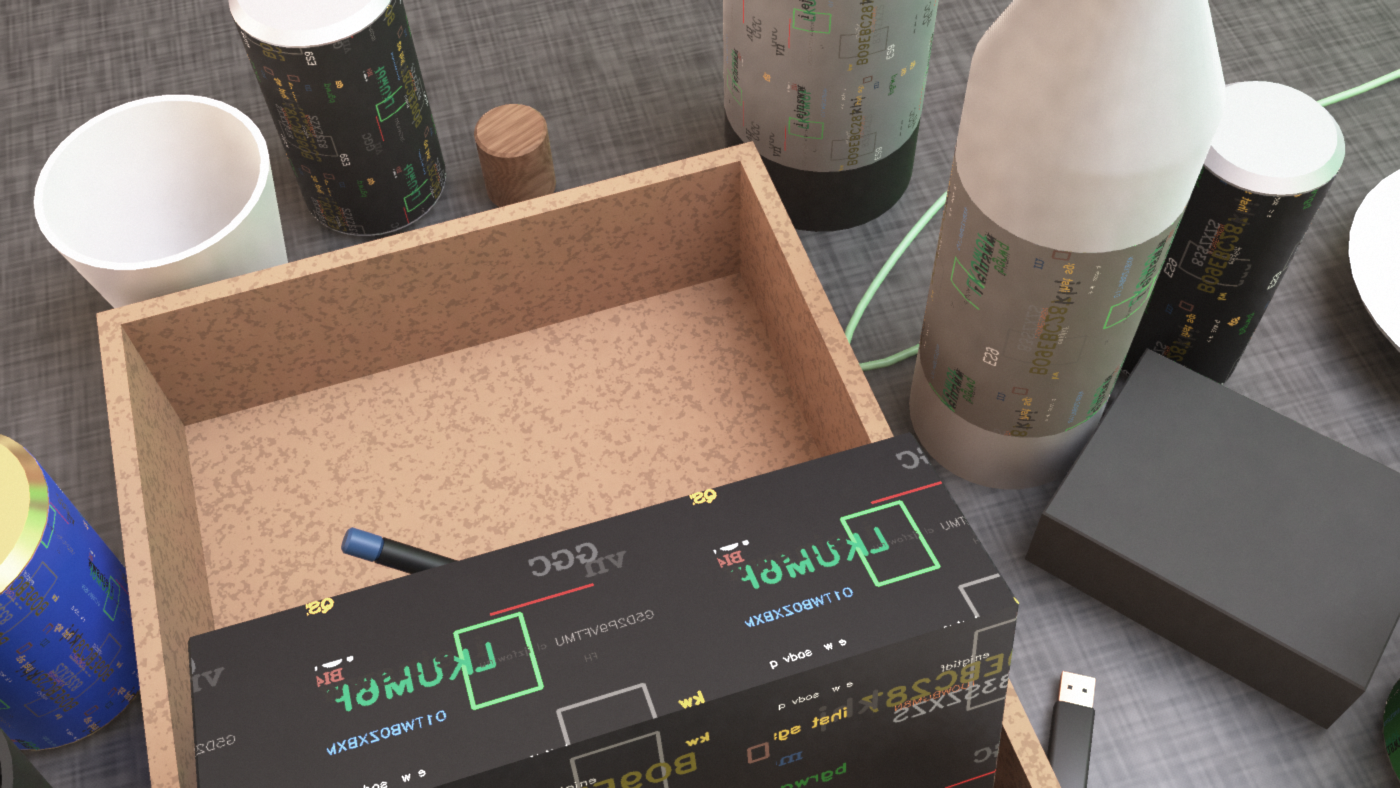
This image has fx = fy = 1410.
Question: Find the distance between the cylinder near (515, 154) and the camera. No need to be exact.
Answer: About 62 centimeters.

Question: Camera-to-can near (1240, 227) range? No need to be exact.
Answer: About 49 centimeters.

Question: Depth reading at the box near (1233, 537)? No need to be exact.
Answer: About 51 centimeters.

